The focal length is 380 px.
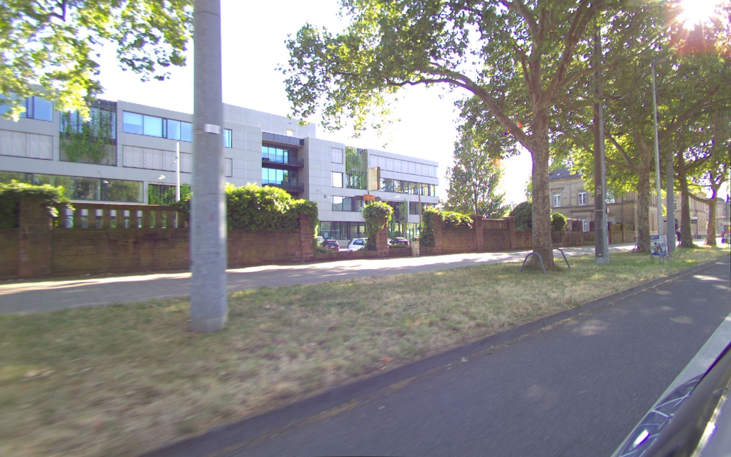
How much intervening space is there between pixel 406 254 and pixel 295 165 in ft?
132

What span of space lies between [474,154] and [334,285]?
41.4m

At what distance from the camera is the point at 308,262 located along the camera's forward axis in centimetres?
1667

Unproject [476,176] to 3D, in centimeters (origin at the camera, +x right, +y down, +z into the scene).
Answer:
(1457, -576, 4737)

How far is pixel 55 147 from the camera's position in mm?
38236

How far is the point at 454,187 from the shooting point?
161 ft

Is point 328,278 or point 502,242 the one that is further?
point 502,242

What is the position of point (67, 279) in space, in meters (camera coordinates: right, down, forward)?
(-8.60, 1.57, 11.10)

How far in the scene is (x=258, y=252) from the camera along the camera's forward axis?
15663mm

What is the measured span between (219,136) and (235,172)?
4722 centimetres

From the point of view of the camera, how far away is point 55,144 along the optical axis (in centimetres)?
3826

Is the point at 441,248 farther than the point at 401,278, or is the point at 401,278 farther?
the point at 441,248

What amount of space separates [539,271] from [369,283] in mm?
6035

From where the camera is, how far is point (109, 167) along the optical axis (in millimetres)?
41140

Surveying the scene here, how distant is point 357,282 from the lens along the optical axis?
10640 millimetres

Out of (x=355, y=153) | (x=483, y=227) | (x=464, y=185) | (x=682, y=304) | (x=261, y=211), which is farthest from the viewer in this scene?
(x=355, y=153)

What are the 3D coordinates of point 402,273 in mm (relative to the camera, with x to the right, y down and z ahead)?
(1404, 1589, 12614)

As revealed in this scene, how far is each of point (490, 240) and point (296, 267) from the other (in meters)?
17.3

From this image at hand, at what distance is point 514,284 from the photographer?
9643 mm

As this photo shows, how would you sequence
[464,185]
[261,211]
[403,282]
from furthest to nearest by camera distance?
[464,185], [261,211], [403,282]

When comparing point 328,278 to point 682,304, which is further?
point 328,278

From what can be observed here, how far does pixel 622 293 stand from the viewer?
8.34 meters

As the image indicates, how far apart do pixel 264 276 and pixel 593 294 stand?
884cm
